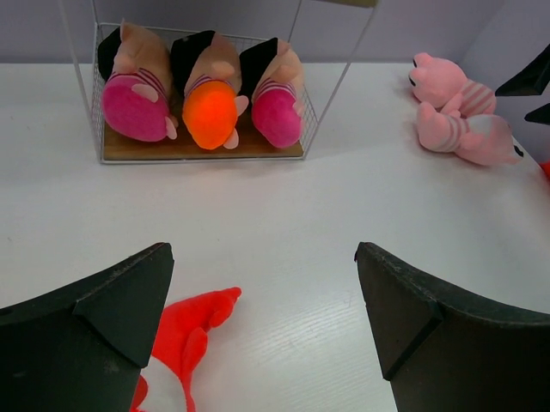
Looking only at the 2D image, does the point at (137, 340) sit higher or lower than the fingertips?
In the 2D image, the point at (137, 340) appears lower than the fingertips.
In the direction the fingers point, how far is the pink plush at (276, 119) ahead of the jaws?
Close to 0.283 m.
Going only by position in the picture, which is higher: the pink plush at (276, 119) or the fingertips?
The pink plush at (276, 119) is higher in the picture.
